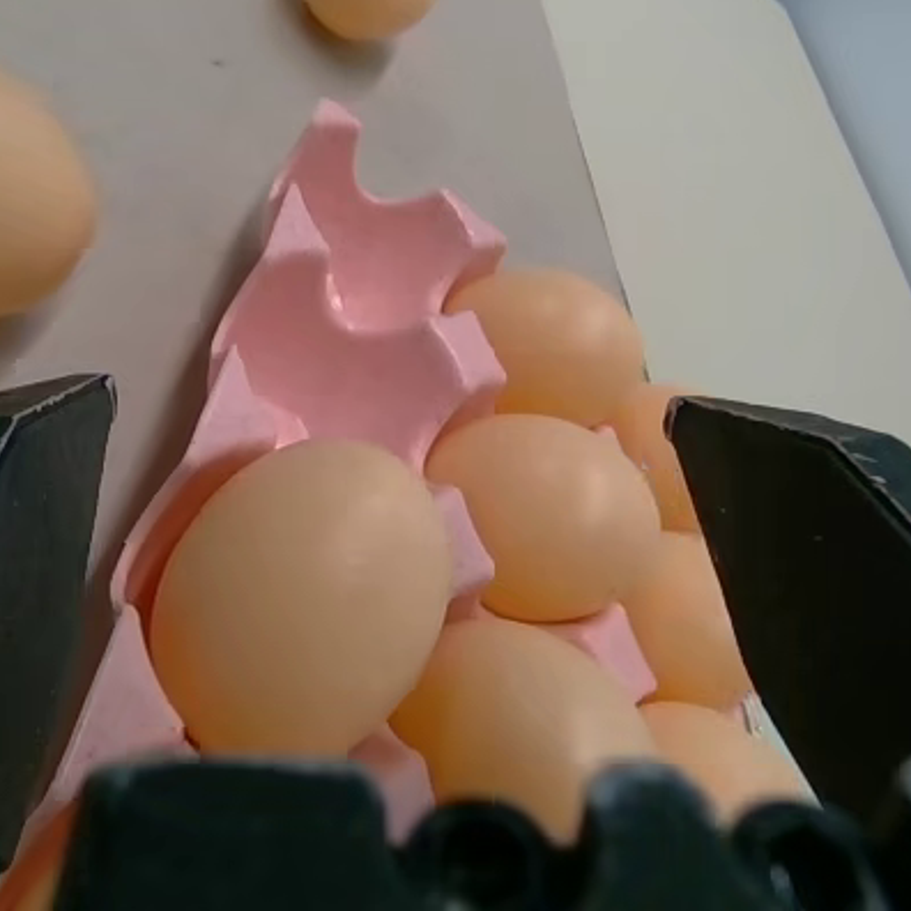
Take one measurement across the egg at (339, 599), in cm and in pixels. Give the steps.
Real span ≈ 4.2 cm
Edges: (157, 599), (449, 599)
Span in the image = 449 - 157 = 292 px
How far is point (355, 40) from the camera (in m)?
0.278
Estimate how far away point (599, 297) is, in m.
0.203
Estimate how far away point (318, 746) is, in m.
0.118
